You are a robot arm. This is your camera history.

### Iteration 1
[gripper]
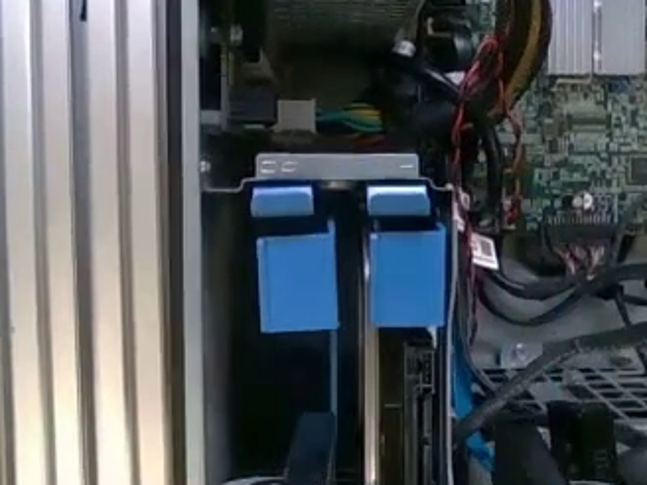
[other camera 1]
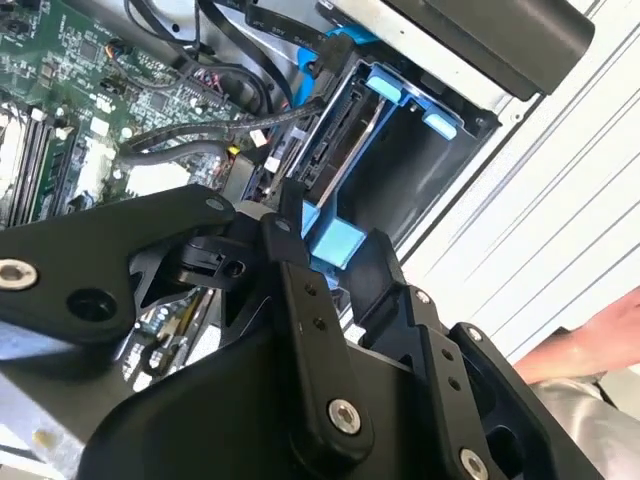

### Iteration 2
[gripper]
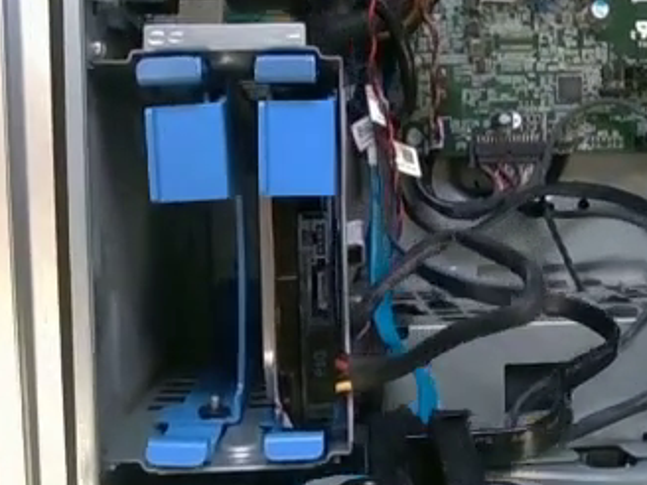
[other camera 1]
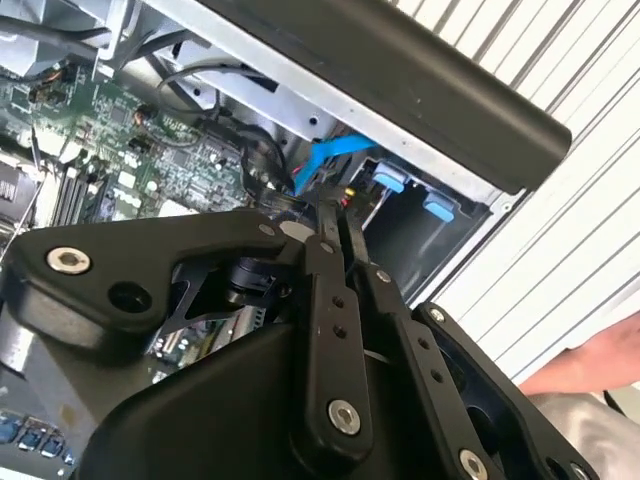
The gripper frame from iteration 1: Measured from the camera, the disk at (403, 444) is 22.1 centimetres away.
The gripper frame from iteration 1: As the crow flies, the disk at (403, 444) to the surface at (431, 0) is 19.9 centimetres.
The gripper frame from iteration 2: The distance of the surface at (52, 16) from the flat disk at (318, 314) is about 10.7 centimetres.
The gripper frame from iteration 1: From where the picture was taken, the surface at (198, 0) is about 19.7 centimetres away.
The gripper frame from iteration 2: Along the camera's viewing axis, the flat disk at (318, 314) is 22.3 centimetres out.
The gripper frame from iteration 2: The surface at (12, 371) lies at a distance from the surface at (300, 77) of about 23.1 centimetres.
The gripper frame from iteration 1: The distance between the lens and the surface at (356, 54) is 33.3 centimetres.
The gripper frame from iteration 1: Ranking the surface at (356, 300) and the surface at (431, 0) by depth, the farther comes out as the surface at (431, 0).
